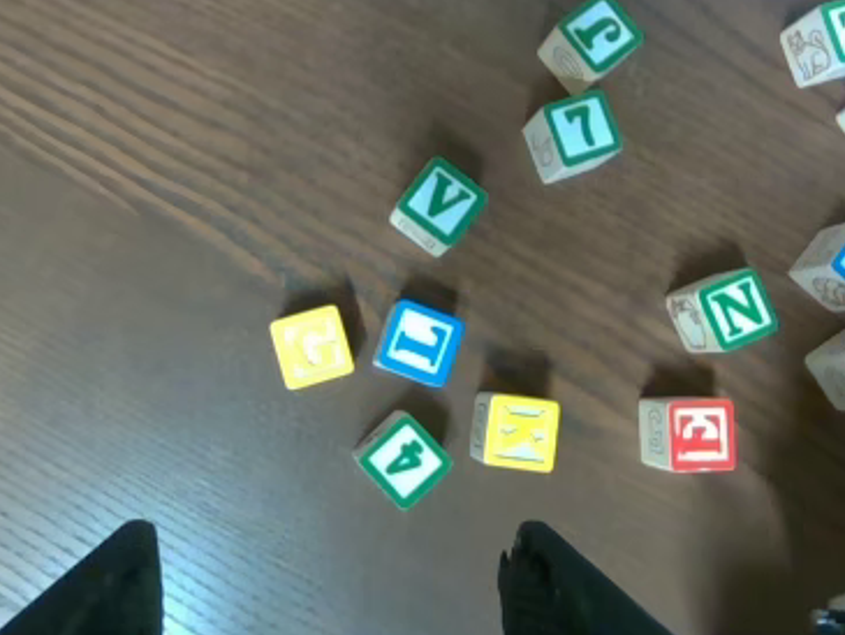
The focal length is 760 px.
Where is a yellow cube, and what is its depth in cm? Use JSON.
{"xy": [313, 355], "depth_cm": 32.1}
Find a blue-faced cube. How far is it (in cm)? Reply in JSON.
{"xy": [422, 332], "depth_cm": 32.4}
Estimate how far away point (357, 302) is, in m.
0.354
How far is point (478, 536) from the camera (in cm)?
34.6
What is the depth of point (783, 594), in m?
0.348
